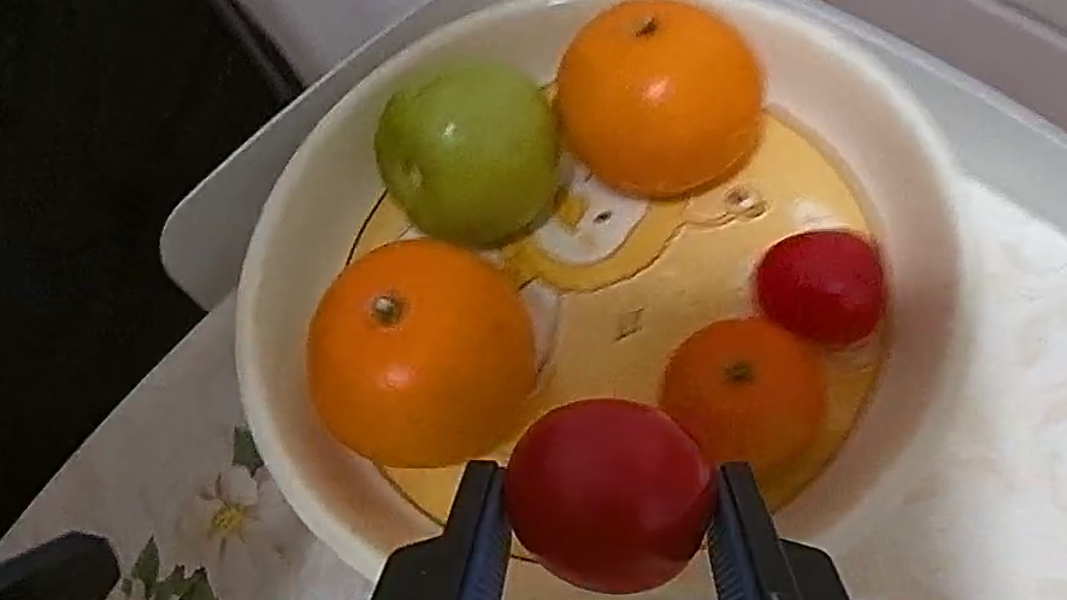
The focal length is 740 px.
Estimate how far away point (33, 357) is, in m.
0.287
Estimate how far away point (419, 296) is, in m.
0.162
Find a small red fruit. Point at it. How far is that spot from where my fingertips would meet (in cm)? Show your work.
Where the fingertips would meet: at (608, 502), depth ~ 12.9 cm
Small red fruit: at (608, 496), depth ~ 10.8 cm
Ahead = object depth - fingertip depth = 10.8 - 12.9 = -2.1 cm
Right of the fingertips ~ 0.0 cm
Down from the fingertips ~ -0.7 cm
Straight-line distance = sqrt(ahead**2 + right**2 + down**2) = sqrt((-2.1)**2 + 0.0**2 + (-0.7)**2) = 2.2 cm
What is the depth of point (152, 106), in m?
0.414
